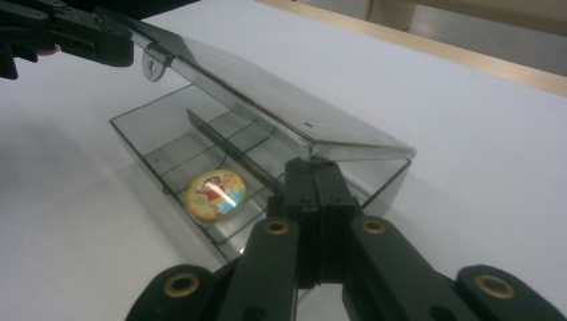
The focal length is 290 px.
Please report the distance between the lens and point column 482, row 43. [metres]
I'd estimate 1.920 m.
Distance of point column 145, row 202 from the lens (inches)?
I'd say 8.7 in.
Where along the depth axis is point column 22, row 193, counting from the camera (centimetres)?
Roughly 23.0 cm.
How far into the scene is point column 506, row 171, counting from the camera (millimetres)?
Depth: 236 mm.
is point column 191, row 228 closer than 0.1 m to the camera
No
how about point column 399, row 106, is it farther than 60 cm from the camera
No
